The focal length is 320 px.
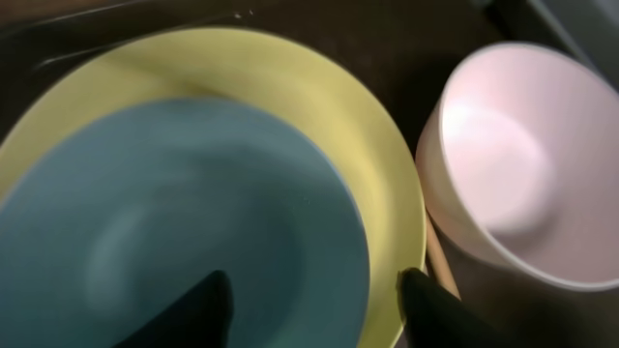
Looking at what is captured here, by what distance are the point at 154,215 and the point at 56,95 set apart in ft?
0.218

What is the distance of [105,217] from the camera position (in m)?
0.138

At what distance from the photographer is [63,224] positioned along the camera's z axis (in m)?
0.129

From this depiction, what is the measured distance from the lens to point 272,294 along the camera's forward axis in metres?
0.143

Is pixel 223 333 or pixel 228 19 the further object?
pixel 228 19

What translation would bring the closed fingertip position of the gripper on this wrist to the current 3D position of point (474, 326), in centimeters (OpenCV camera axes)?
(3.2, -0.5, -3.6)

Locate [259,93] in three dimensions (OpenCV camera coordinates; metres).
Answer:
(-0.029, -0.045, 0.172)

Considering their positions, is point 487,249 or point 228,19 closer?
point 487,249

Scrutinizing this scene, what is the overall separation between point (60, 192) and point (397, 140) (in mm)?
152

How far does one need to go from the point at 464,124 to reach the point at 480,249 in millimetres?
77

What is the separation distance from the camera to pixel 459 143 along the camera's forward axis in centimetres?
18.3

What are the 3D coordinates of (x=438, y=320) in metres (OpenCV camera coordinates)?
(0.027, 0.031, 0.067)

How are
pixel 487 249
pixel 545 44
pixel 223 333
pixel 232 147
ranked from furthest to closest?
pixel 545 44 → pixel 232 147 → pixel 487 249 → pixel 223 333

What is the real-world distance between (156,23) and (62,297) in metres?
0.144

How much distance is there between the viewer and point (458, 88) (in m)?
0.166

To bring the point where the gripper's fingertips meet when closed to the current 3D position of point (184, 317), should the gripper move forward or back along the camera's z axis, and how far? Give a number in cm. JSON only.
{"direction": "back", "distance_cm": 3.1}

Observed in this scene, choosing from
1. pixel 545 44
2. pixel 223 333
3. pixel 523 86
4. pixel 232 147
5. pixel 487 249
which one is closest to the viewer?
pixel 223 333

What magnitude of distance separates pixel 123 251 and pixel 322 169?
0.324 ft

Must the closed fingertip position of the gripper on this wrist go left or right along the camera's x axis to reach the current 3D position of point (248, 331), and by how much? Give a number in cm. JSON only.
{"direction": "left", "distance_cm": 2.7}

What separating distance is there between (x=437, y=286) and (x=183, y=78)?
0.496 ft

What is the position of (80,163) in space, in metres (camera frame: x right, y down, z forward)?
(-0.100, -0.005, 0.134)

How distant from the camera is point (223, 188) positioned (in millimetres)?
155

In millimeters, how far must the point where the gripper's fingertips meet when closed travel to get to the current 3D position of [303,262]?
55

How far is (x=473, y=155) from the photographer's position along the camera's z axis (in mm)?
185

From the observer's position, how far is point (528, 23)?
208 mm

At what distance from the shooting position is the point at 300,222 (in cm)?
15.4

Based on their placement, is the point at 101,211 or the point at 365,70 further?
the point at 365,70
